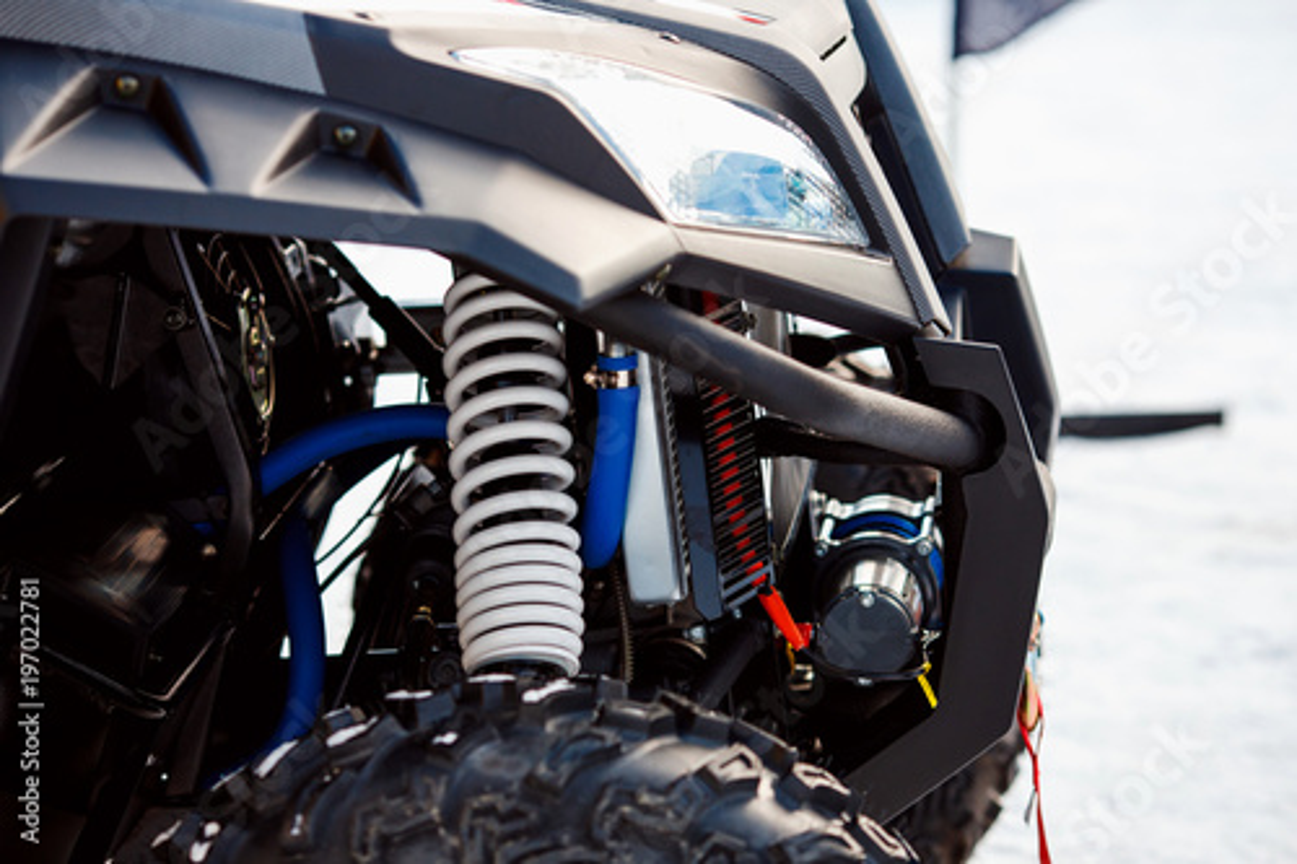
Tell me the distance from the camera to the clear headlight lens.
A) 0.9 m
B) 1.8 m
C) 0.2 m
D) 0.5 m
B)
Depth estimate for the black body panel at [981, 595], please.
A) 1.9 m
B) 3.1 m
A)
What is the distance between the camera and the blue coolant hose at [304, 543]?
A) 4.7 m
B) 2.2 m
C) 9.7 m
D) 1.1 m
B)
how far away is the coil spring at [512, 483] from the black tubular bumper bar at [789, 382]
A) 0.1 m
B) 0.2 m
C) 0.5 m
B)
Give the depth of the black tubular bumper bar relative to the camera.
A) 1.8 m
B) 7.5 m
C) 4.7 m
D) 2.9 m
A)
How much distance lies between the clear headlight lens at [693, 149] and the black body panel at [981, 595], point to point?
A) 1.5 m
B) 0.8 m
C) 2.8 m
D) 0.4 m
D)
